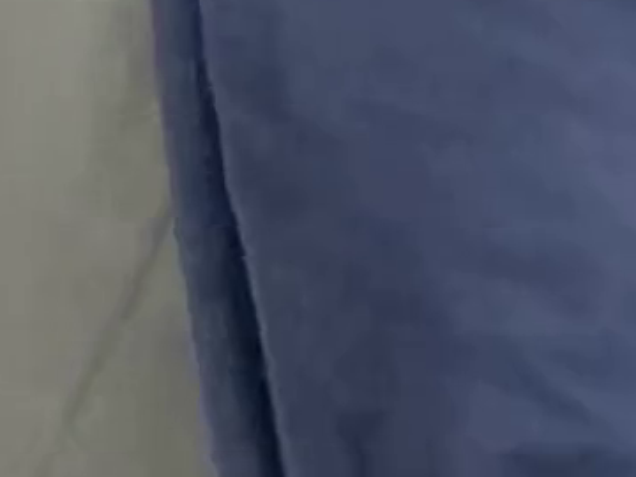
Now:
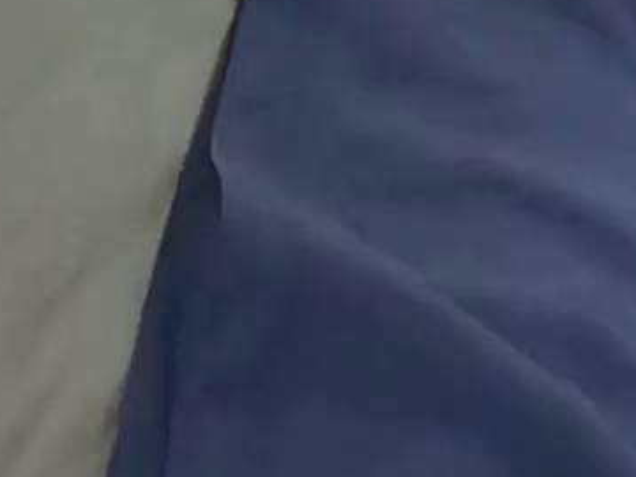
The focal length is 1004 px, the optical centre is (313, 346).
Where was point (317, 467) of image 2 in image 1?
out of view
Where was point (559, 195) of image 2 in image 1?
out of view
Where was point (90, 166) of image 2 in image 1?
out of view
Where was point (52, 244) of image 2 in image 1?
out of view
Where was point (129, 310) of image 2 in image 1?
out of view
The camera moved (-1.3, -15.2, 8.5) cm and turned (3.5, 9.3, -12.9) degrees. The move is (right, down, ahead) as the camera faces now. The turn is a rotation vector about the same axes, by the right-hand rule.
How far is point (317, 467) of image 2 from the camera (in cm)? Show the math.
Same point in image 1: out of view, so can't triangulate
Depth by eye ≈ 19.1 cm
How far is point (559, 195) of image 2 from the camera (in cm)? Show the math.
Same point in image 1: out of view, so can't triangulate
Depth by eye ≈ 23.7 cm
